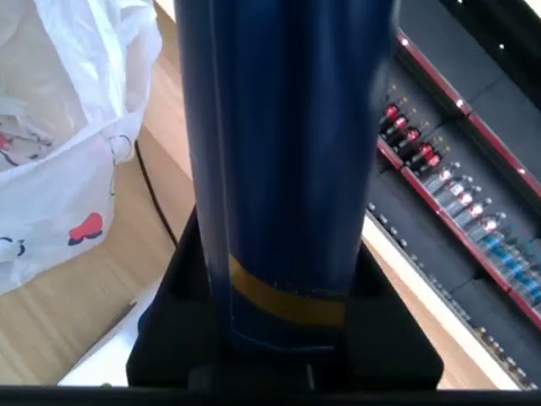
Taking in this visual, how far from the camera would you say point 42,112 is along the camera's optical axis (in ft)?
1.140

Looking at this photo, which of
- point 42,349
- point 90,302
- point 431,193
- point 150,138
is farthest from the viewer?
point 431,193

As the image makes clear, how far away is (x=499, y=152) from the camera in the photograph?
75.33 inches

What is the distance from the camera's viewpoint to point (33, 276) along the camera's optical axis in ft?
0.758

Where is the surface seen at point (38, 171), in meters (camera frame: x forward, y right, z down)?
(0.227, -0.152, -0.020)

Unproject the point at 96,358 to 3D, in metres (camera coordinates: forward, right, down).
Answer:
(0.191, -0.095, 0.085)

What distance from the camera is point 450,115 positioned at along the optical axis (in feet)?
6.466

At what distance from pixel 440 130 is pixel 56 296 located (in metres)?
2.037

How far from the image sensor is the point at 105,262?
0.304m

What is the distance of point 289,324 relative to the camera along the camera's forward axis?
6.5 centimetres

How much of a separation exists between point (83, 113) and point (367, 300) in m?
0.338

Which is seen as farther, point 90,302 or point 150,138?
point 150,138

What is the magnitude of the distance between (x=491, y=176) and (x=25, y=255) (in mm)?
2142

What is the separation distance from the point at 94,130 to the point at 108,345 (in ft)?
0.542

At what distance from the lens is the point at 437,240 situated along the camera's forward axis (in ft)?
6.594

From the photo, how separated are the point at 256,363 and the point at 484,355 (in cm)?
47.3

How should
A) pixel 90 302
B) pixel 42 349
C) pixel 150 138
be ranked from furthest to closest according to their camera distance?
pixel 150 138, pixel 90 302, pixel 42 349

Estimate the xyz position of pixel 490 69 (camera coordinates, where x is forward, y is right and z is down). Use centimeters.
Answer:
(209.9, 118.6, -72.4)

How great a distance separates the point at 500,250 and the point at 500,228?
116mm

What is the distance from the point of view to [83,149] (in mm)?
257

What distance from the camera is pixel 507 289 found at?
1.833 meters

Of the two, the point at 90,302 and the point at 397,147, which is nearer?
the point at 90,302

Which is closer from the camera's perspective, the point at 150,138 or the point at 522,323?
the point at 150,138
